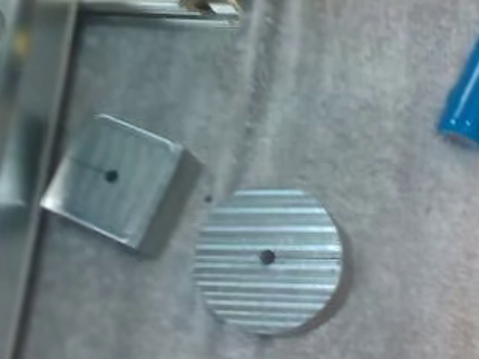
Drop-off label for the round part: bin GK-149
**Question:** Quick one: depth of the round ribbed metal disc at (269, 258) in cm? Leave out the unit.
**Answer:** 29.8

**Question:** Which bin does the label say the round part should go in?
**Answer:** The label says it should go in bin GK-149.

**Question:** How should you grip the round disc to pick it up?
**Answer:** By its outer edge, squarely and firmly

**Question:** Let's figure out how wide the small square metal block at (123, 180) is. I need it in cm. Leave out the unit.
**Answer:** 4.6

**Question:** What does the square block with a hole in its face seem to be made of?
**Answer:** It seems to be made of bare, silvery metal.

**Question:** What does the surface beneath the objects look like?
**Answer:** Mottled grey, with faint streaks

